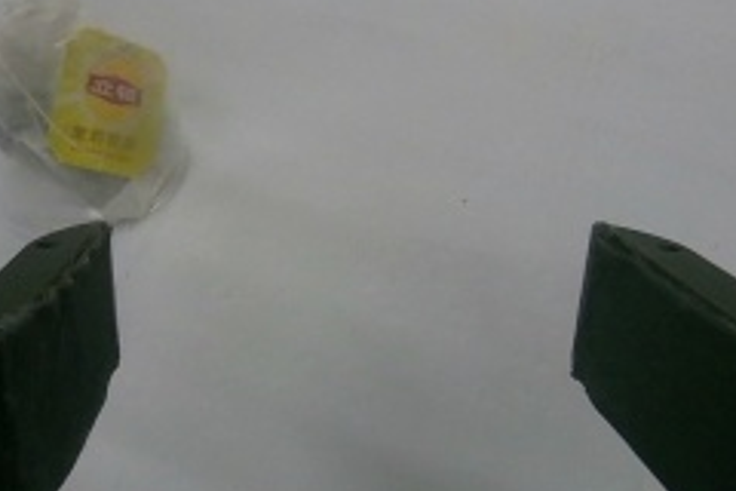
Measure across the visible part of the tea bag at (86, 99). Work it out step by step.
Real span ≈ 3.8 cm
Opposite edges: (37, 168), (129, 42)
Span in the image = sqrt((129 - 37)^2 + (168 - 42)^2) = 156 px
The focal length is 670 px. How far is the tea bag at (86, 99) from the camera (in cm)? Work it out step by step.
Distance = focal length * real span / span in the image = 670 * 3.8 / 156 = 16.3 cm
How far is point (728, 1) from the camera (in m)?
0.232
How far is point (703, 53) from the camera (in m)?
0.216
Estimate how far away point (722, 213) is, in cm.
17.7
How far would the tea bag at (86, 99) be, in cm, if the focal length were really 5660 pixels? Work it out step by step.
Distance = focal length * real span / span in the image = 5660 * 3.8 / 156 = 137.9 cm
